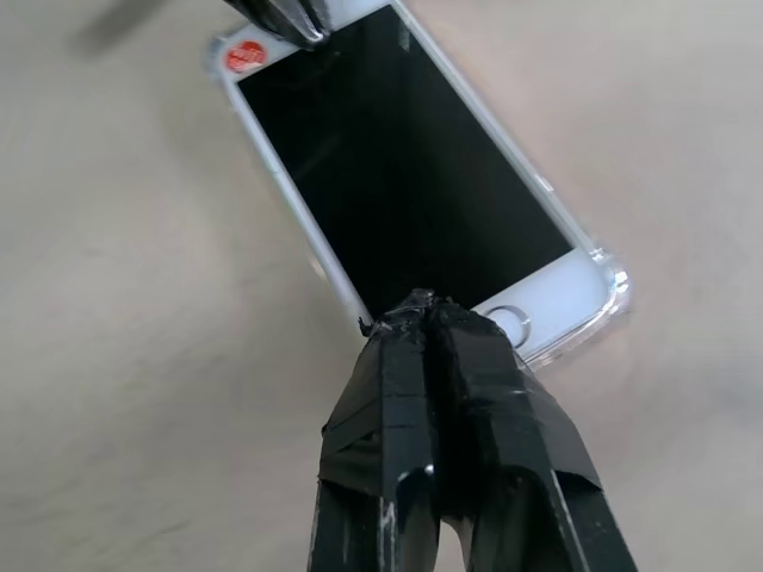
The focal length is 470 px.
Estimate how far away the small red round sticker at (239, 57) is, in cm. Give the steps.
Actual size ≈ 1.1 cm
Edges: (226, 63), (264, 48)
Size in the image = √((264 - 226)² + (63 - 48)²) = 41 px
Depth = focal length · actual size / size in the image = 470 · 1.1 / 41 = 12.6 cm
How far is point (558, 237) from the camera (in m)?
0.106
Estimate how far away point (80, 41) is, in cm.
13.9
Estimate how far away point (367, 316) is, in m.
0.106
